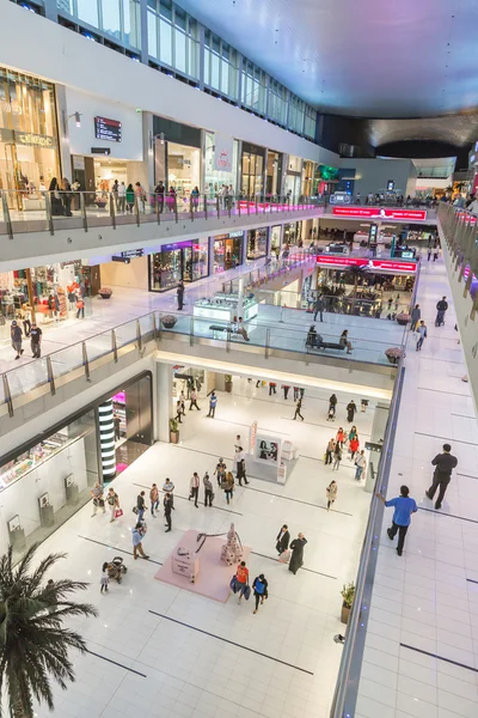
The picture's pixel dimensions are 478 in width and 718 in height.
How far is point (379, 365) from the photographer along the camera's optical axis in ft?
42.2

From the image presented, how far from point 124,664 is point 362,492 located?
8.26m

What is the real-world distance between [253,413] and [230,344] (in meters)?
5.66

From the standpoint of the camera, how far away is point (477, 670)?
5.05 meters

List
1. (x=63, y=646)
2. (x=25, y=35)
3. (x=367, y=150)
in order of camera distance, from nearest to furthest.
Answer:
1. (x=63, y=646)
2. (x=25, y=35)
3. (x=367, y=150)

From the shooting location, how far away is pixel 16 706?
6246 mm

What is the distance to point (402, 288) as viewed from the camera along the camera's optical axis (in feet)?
120

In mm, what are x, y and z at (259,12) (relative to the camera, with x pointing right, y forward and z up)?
(792, 17609, 13108)

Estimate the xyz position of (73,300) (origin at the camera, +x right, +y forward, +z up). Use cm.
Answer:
(-532, 1495, 186)

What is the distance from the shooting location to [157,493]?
12.5 meters

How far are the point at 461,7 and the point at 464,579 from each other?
17701 millimetres

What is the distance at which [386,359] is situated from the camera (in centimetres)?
1284

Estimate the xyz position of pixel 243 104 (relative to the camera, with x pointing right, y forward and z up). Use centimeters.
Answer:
(24, 2664, 1456)

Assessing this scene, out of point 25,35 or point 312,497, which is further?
point 312,497

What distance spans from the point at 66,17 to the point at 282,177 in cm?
2245

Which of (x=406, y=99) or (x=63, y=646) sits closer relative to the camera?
(x=63, y=646)

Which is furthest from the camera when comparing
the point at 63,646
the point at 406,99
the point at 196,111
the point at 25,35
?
the point at 406,99

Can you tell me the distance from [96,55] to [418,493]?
14.4m

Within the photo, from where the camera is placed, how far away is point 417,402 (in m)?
10.9

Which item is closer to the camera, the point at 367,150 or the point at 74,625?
the point at 74,625

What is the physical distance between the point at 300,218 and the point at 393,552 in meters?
27.8

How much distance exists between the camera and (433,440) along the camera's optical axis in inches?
367

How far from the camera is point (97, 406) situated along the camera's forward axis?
41.8ft
